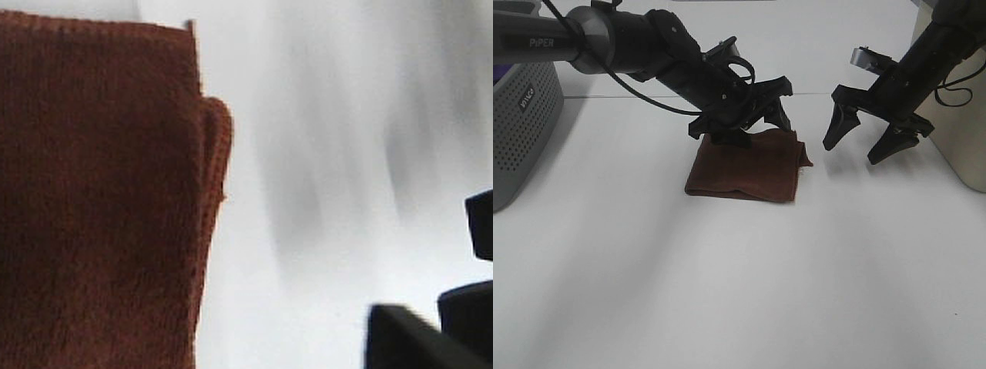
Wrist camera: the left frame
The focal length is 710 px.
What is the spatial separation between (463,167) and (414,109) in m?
0.04

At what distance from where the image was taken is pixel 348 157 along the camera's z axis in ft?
0.91

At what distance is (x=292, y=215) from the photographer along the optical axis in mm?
257

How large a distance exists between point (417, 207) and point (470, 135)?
5.2 cm

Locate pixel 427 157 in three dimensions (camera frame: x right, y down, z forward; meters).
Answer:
(0.076, -0.012, 0.312)

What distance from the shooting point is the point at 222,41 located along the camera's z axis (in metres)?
0.24

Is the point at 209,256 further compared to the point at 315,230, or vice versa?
the point at 315,230

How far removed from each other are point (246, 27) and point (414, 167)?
102 mm

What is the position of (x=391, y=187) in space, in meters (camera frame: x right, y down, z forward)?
(0.058, 0.001, 0.295)

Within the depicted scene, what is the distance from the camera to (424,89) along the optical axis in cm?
31.3

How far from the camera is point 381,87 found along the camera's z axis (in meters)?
0.29

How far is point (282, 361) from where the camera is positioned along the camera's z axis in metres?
0.25

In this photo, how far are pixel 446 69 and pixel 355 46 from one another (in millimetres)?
60

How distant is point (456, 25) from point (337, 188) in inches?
4.35

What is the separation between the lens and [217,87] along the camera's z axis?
23.7 centimetres

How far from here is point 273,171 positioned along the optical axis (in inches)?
9.92

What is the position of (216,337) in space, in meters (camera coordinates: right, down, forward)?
(-0.010, 0.050, 0.230)

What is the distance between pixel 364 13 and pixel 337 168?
6.5cm

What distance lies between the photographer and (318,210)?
0.27 metres
